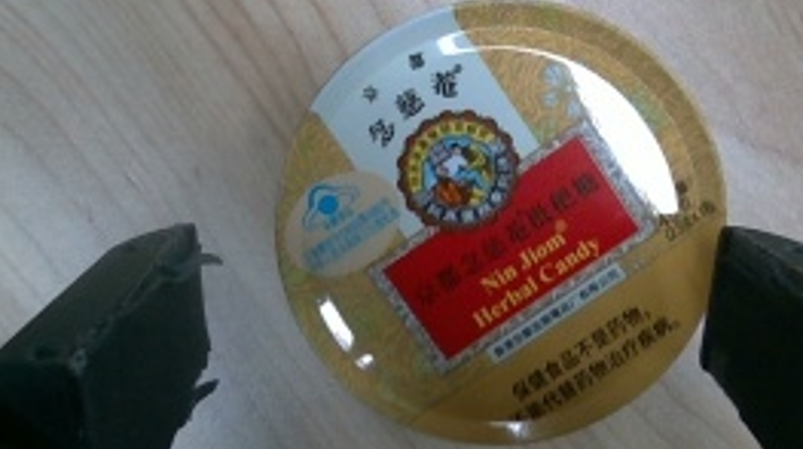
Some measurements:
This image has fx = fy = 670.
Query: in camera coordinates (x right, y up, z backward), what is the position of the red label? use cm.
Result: (1.2, -0.8, -10.3)
